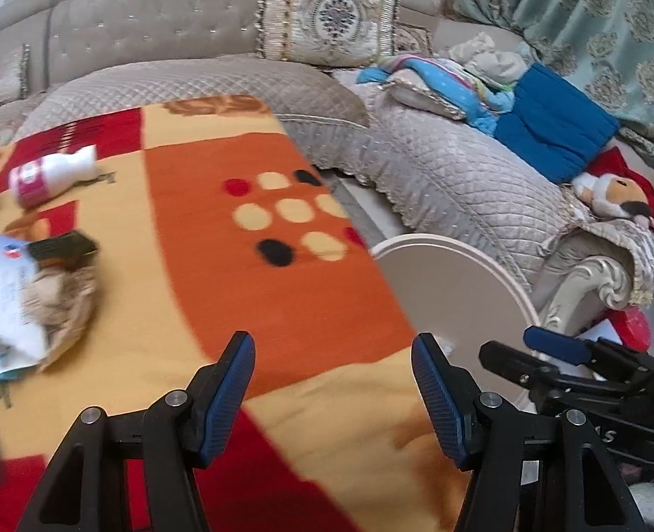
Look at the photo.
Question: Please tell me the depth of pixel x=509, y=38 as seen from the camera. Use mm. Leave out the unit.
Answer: 1086

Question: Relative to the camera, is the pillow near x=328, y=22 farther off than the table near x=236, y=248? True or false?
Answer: True.

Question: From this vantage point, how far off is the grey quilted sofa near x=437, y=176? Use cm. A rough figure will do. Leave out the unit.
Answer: 85

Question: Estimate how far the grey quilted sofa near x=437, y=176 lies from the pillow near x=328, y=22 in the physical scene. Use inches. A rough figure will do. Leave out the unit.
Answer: 37

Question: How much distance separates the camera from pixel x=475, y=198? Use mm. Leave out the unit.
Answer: 730

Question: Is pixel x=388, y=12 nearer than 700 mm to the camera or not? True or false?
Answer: False.

